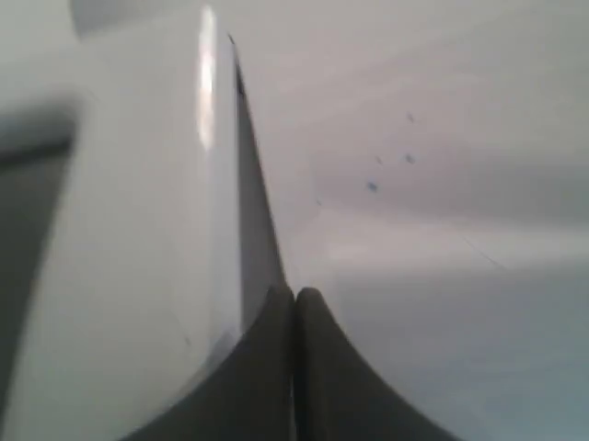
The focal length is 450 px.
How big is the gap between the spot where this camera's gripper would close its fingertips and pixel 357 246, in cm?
48.8

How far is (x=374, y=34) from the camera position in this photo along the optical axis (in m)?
0.59

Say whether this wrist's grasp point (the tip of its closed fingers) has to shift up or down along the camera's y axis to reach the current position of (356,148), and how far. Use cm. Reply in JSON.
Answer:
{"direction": "up", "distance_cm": 10.2}

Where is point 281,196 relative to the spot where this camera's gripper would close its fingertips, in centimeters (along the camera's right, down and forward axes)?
(-1.6, -3.9, 48.9)

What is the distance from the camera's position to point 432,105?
0.58 meters

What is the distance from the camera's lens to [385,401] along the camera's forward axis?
2.74 inches

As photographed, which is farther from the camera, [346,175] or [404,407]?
[346,175]

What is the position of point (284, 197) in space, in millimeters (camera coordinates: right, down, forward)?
(-11, -5, 609)

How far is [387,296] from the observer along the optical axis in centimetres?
59.8

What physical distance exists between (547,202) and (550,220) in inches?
0.87

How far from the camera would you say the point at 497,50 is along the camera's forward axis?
1.859 feet

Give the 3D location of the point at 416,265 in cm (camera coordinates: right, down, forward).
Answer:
(16.0, 8.4, 59.1)

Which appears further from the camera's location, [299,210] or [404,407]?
[299,210]

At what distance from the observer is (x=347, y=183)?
597 millimetres

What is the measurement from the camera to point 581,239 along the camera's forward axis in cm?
56.4

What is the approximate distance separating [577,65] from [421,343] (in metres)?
0.40

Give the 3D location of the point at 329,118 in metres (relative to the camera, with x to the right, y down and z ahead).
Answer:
(0.048, -0.109, 0.596)

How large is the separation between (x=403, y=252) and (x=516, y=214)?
0.480ft

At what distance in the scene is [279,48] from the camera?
1.974 ft

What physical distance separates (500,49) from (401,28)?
0.404ft

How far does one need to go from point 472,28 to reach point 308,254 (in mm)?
353

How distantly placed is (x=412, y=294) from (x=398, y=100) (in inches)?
9.93

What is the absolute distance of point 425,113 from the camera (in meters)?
0.58

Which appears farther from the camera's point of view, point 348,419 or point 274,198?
point 274,198

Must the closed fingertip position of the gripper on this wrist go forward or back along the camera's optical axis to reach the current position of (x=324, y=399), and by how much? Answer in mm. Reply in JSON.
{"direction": "back", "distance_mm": 51}
